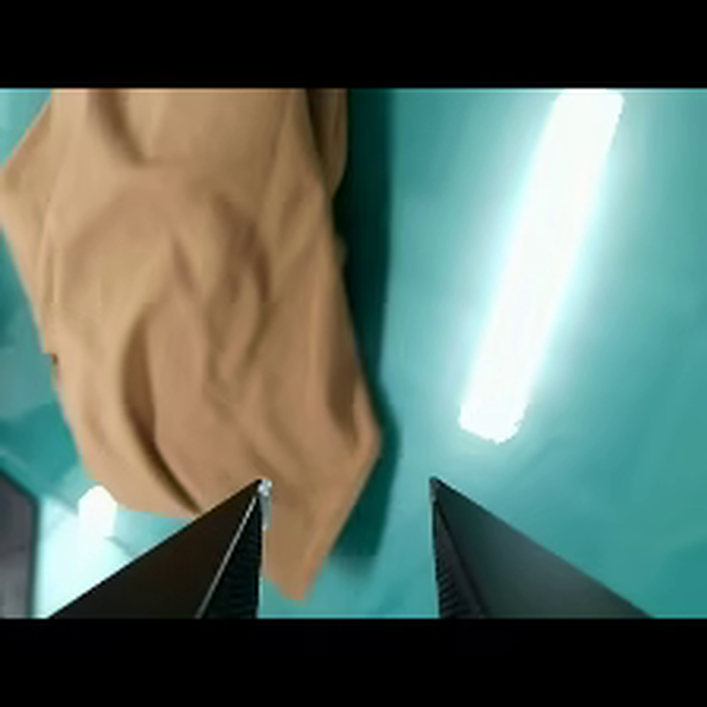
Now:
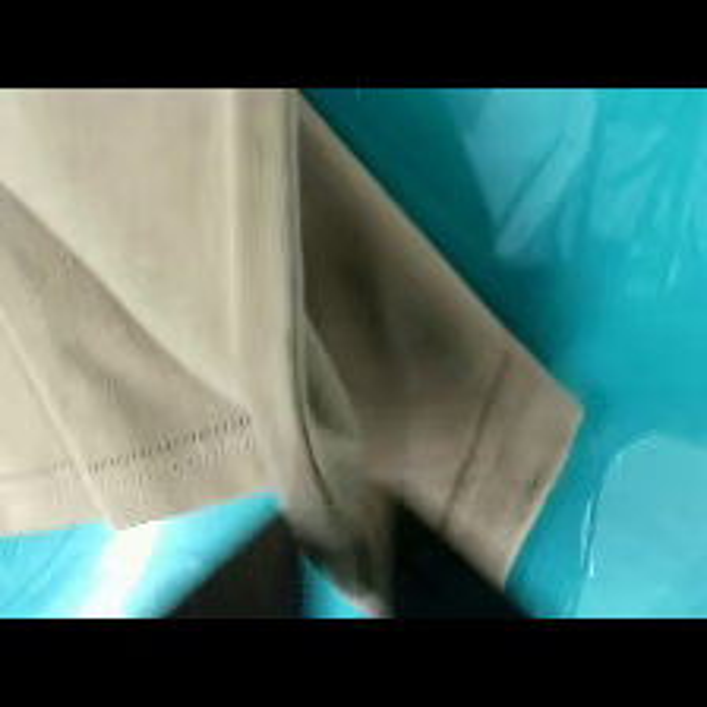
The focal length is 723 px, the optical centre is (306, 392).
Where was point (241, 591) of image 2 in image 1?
on the gripper
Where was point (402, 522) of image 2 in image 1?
on the gripper
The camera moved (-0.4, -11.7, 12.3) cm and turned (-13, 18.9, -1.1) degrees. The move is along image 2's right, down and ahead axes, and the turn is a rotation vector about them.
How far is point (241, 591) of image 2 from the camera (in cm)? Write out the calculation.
Match in image 1: it moves with the camera, so can't triangulate
Depth by eye ~ 11.2 cm
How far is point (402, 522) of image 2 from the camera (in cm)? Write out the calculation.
Match in image 1: it moves with the camera, so can't triangulate
Depth by eye ~ 14.6 cm
